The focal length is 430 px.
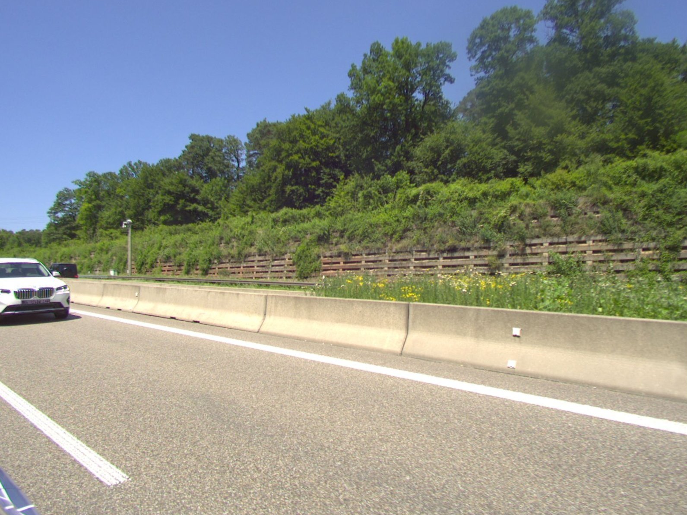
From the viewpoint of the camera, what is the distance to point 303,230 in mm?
42239

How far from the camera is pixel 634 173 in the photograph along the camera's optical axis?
2529 cm

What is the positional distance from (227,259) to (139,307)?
121ft

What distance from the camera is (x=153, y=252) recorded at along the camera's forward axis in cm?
6064

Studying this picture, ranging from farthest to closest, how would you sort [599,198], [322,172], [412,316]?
1. [322,172]
2. [599,198]
3. [412,316]

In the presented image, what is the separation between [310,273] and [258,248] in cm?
814

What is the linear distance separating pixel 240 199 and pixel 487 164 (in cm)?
4381

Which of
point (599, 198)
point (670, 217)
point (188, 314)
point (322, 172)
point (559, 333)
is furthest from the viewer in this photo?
point (322, 172)

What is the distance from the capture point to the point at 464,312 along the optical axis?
20.8ft

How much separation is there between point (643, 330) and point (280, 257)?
39.4m

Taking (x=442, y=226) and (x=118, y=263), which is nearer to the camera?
(x=442, y=226)

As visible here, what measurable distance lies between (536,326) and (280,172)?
208ft

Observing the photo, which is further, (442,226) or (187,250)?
(187,250)

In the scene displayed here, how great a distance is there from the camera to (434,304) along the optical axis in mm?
6775

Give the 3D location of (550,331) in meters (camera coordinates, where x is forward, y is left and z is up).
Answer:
(5.48, -2.59, -0.91)

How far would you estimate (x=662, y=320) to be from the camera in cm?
484

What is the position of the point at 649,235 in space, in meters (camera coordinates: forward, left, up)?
(23.96, -16.69, 1.16)

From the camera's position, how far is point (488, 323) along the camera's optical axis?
6084 millimetres

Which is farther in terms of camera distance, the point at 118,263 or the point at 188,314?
the point at 118,263

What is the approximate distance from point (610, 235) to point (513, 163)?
95.4ft

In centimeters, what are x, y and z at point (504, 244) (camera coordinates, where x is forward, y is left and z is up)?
(2890, -1064, 82)

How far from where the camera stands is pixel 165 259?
189 feet

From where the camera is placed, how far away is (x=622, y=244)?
24.7 metres
